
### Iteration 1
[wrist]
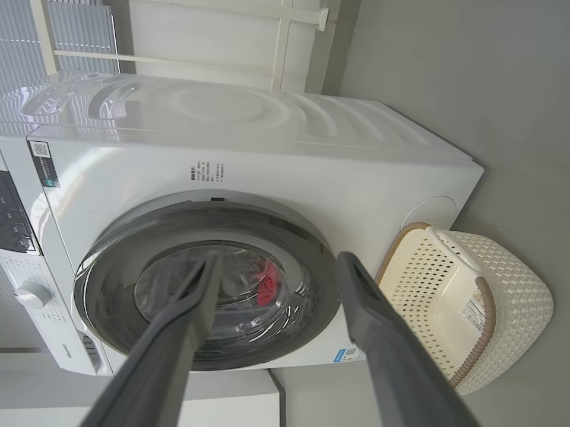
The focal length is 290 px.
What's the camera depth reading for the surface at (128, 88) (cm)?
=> 61.6
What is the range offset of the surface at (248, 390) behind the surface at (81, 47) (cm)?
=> 63.6
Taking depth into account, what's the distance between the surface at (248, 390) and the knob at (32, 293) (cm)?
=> 178.0

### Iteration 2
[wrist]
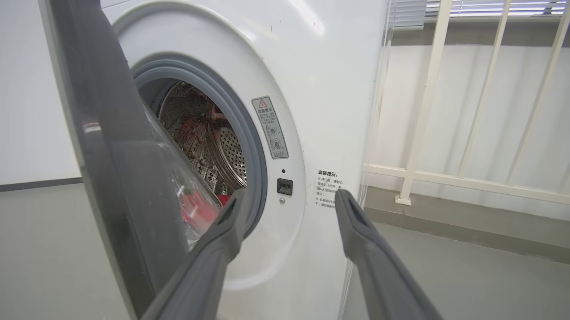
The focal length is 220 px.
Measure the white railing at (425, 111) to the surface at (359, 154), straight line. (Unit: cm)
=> 97.3
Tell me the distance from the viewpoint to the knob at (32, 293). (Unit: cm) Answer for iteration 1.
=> 47.7

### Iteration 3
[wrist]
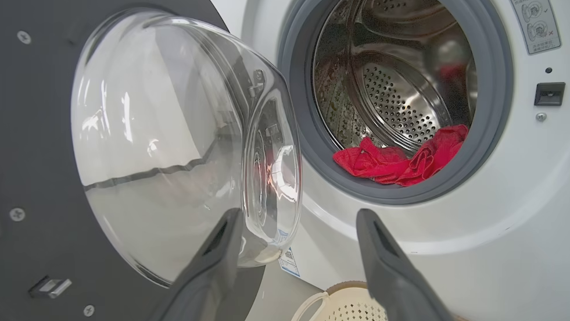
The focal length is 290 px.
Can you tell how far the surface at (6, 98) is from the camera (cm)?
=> 16.1
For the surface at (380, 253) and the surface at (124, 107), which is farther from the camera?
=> surface at (124, 107)
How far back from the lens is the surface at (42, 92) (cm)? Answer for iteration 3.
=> 18.0
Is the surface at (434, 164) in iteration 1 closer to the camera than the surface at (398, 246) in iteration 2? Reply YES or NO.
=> YES

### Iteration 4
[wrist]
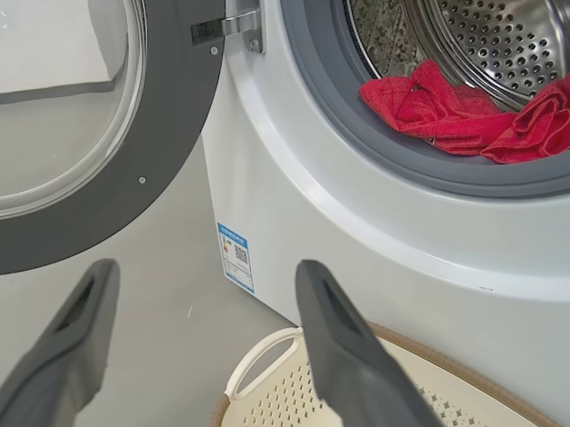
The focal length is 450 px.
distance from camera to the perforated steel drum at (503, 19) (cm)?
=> 68.1

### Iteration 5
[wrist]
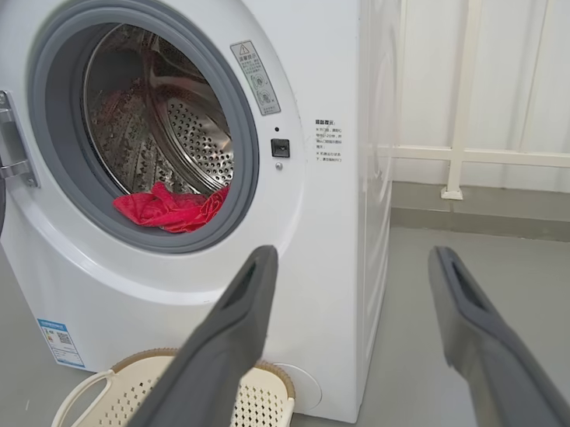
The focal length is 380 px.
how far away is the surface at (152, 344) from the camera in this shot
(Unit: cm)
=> 67.4
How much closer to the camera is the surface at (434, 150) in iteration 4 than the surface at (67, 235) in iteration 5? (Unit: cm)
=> 21.4
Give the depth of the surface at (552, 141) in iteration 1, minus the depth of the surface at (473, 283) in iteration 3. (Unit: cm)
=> 6.4
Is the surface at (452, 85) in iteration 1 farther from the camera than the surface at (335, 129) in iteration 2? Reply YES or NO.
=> YES
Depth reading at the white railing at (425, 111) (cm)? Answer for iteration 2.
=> 97.8
